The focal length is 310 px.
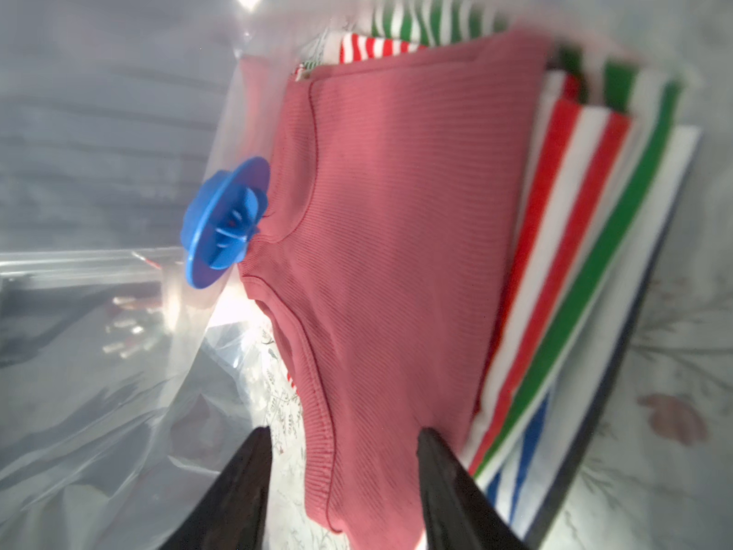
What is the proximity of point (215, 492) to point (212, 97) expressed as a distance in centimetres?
40.0

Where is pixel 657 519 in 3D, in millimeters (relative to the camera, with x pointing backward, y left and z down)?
(-84, -74, 58)

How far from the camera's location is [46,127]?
0.319 m

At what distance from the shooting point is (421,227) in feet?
0.333

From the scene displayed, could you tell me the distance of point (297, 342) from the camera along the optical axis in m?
0.170

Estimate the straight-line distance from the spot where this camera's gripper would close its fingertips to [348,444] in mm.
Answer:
43

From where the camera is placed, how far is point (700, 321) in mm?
75

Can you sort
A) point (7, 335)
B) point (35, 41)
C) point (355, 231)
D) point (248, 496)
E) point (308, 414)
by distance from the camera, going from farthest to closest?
point (7, 335) > point (35, 41) > point (308, 414) > point (355, 231) > point (248, 496)

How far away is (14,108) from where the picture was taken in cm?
29.3

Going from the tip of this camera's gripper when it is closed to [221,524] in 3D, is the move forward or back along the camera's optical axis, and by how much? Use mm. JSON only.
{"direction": "back", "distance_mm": 37}

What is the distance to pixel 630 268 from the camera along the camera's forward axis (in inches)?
3.06

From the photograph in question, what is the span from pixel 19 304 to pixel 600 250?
72.5 centimetres

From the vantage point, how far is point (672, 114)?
0.225 ft

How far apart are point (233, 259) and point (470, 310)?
87mm

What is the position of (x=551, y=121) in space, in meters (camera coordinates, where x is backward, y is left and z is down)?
(-0.069, -0.040, -0.031)

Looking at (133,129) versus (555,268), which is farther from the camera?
(133,129)

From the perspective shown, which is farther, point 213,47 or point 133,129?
point 133,129

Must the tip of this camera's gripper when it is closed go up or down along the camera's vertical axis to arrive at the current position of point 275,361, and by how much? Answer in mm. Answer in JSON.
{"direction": "down", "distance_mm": 45}

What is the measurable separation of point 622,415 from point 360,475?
0.091 m

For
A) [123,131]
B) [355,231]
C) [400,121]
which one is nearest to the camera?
[400,121]

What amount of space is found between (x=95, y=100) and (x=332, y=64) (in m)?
0.344

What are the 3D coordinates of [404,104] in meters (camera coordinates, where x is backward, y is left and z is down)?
(-0.098, -0.012, -0.050)

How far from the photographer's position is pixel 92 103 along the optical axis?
31.4cm

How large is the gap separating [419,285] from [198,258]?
0.074 meters

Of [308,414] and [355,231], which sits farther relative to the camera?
[308,414]

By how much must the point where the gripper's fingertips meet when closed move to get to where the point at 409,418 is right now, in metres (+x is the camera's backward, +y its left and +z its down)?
(-0.016, -0.021, -0.002)

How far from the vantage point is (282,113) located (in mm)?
157
